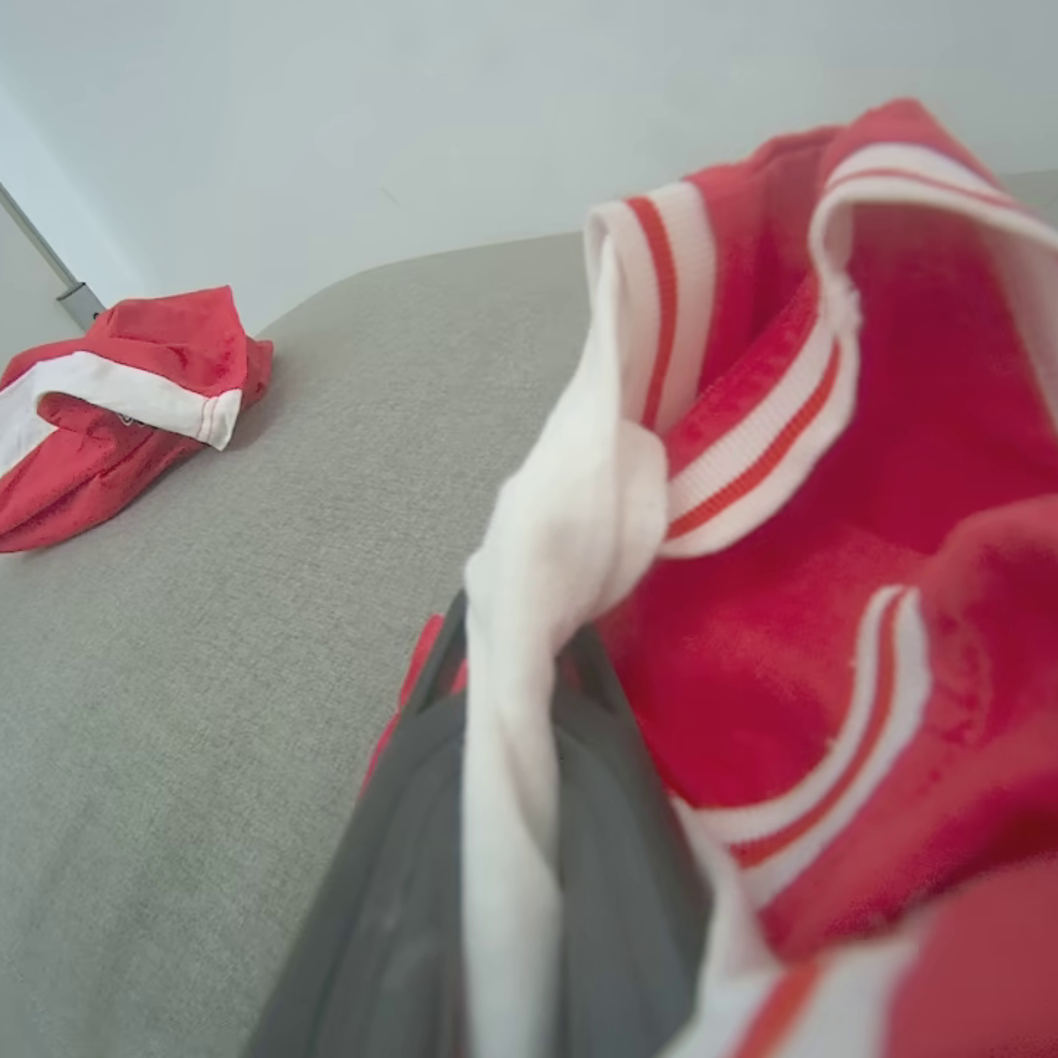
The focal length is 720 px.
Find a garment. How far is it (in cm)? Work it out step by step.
Position in the image: (113, 401)
Edges: (57, 343), (146, 486)
Apparent size = √((146 - 57)² + (486 - 343)²) = 168 px
Real size ≈ 8.8 cm
Distance from the camera = focal length · real size / apparent size = 720 · 8.8 / 168 = 37.7 cm
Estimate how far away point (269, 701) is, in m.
0.252
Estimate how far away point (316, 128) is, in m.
0.680
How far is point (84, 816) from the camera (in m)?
0.266
